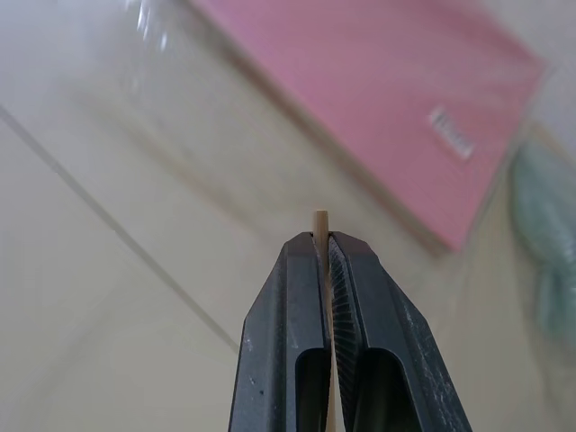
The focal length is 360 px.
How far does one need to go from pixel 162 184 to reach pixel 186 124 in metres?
0.051

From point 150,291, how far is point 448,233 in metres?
0.237

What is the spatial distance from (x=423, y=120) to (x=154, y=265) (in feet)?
0.905

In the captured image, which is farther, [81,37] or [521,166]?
[521,166]

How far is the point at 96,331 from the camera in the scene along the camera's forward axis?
0.613ft

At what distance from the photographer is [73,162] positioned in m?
0.216

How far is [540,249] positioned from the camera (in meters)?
0.326

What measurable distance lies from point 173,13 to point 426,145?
0.809ft

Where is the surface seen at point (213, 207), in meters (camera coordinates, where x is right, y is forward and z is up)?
(-0.050, 0.240, 0.007)

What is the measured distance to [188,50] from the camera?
28.0cm

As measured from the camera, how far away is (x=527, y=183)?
358 millimetres

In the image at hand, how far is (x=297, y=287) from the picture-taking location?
69mm

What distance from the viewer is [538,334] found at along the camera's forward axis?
298 mm

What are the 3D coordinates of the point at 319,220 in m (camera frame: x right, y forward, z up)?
(0.010, 0.108, -0.001)

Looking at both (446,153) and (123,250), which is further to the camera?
(446,153)

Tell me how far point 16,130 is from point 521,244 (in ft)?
1.334

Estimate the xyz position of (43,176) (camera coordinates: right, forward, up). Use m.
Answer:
(-0.143, 0.207, 0.024)

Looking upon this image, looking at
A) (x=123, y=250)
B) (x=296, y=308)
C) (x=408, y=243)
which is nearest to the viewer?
(x=296, y=308)

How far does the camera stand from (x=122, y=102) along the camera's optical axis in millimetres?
242

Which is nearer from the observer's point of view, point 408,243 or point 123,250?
point 123,250

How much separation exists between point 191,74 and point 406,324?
262 millimetres

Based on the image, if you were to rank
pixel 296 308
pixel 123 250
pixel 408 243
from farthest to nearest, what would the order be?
pixel 408 243
pixel 123 250
pixel 296 308

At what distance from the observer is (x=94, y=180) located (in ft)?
0.711
